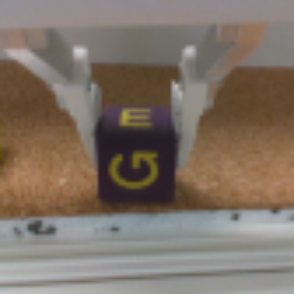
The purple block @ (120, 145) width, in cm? 3.4 cm
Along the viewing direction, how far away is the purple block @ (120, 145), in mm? 168 mm
